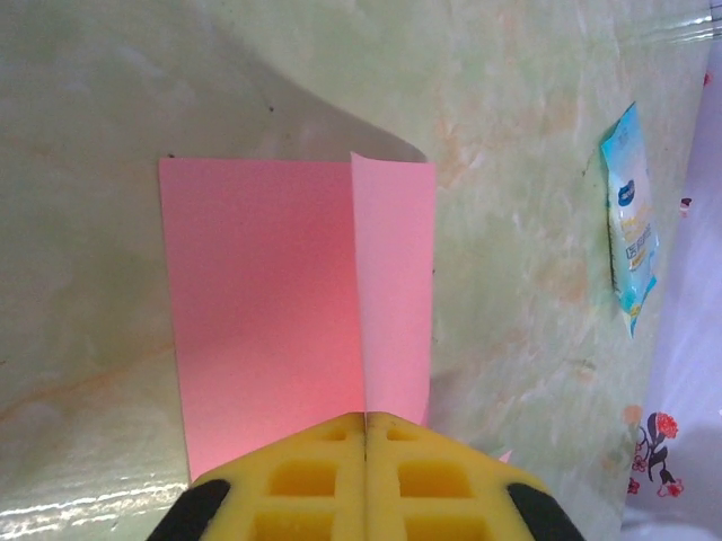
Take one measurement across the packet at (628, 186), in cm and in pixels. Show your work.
Actual size ≈ 16.4 cm
Edge pixels: (623, 115), (639, 311)
Size in pixels = √((639 − 623)² + (311 − 115)²) = 197 px
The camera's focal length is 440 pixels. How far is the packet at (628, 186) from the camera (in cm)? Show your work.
Depth = focal length × actual size ÷ size in pixels = 440 × 16.4 ÷ 197 = 36.6 cm
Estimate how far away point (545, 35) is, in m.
0.222
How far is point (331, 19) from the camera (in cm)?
12.3
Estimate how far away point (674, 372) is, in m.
0.574
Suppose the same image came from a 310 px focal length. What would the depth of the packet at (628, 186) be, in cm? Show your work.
Depth = focal length × actual size ÷ size in pixels = 310 × 16.4 ÷ 197 = 25.8 cm
